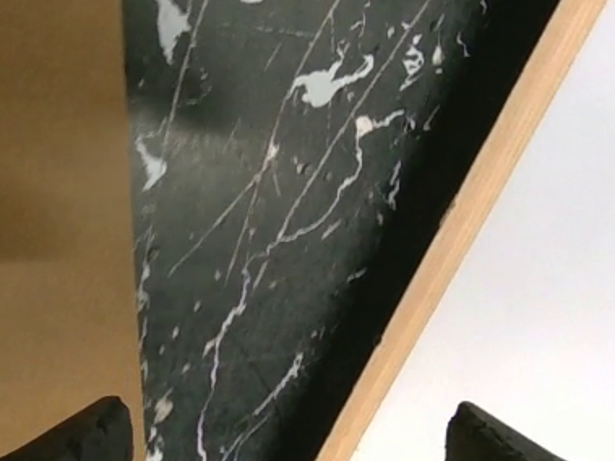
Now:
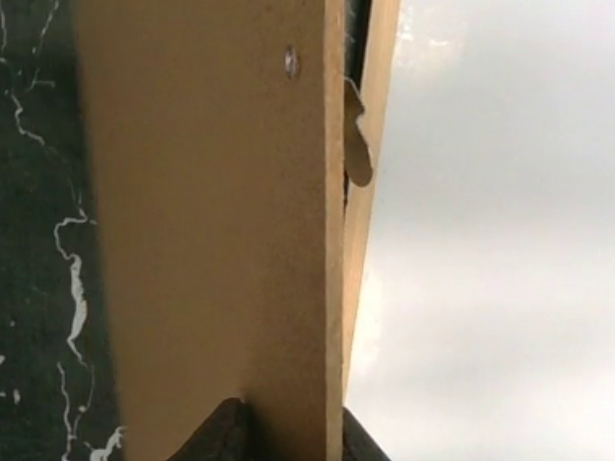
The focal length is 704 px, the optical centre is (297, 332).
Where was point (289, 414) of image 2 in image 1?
moved
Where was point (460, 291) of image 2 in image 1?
hidden
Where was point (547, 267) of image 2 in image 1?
[572, 396]
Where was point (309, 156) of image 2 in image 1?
moved
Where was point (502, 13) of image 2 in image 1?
out of view
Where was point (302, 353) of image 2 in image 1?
moved
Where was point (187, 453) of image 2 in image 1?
on the gripper
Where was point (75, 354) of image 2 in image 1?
out of view
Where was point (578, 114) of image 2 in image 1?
out of view
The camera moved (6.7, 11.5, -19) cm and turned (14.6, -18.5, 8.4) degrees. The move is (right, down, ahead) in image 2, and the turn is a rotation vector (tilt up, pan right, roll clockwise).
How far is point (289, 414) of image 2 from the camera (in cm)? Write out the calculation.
Match in image 1: it moved, so can't triangulate
Depth by eye ≈ 12.1 cm
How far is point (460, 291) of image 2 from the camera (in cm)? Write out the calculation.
Match in image 1: hidden, so can't triangulate
Depth by eye ≈ 42.5 cm
